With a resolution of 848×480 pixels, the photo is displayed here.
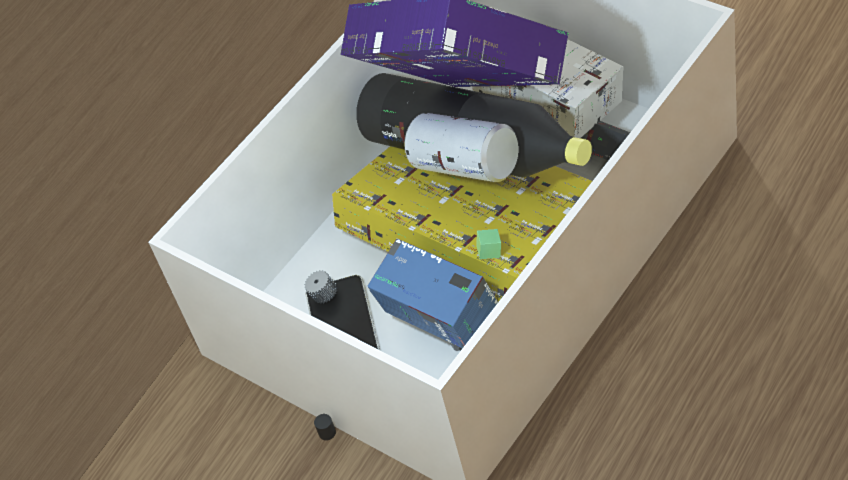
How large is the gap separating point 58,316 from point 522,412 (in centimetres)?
161.0

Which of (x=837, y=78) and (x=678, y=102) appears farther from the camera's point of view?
(x=837, y=78)

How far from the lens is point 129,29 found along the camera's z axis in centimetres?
366.5

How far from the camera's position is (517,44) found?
174.8 cm

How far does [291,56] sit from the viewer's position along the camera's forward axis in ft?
11.548

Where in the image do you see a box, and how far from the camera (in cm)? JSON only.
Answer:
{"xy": [432, 293], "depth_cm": 180.6}

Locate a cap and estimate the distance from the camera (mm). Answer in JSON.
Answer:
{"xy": [325, 427], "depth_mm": 1818}

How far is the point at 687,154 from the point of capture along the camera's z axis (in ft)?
6.242

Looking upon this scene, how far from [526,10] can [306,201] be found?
384 mm

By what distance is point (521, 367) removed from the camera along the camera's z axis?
1.733 meters

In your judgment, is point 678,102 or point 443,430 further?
point 678,102

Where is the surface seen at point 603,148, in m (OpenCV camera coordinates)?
(0.223, -0.114, 1.988)

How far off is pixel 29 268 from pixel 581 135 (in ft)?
5.338

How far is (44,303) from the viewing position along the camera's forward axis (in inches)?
125.52

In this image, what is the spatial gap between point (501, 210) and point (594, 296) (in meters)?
0.163

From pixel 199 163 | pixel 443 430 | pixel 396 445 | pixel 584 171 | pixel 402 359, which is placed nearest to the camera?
pixel 443 430

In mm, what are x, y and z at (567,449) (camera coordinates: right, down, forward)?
(159, 233, 1778)

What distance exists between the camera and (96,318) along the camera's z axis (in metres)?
3.142

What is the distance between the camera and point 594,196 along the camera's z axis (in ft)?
5.652
